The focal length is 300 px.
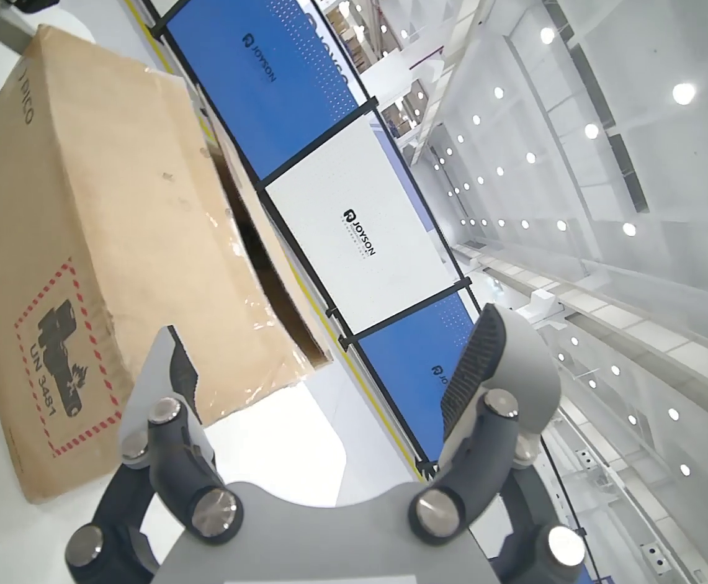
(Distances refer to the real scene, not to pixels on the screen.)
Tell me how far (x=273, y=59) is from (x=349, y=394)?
2540 millimetres

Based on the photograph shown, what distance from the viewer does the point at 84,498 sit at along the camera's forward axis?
0.216 metres

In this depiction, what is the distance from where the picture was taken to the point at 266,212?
97.53 inches

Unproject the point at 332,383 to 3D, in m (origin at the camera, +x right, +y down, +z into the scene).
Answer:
(-0.169, 0.662, 2.020)

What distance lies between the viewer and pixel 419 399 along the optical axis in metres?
2.677

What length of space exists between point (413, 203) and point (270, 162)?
1173 mm

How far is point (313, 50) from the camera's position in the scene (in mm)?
2125

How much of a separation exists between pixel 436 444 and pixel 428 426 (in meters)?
0.209

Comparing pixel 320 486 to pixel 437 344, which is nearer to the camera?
pixel 320 486

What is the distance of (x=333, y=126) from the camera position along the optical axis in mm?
2238

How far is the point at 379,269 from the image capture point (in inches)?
96.83

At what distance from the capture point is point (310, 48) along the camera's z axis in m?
2.123

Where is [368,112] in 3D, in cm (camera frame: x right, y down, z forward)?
(9.1, -126.3, 218.5)

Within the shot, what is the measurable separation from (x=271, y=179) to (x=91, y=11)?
1451 mm

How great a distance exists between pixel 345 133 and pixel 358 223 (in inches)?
26.51

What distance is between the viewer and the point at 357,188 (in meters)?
2.330

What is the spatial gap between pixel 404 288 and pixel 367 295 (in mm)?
311

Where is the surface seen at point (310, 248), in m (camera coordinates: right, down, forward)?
(-0.388, -0.302, 2.500)

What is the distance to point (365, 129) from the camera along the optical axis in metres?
2.221

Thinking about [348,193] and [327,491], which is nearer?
[327,491]
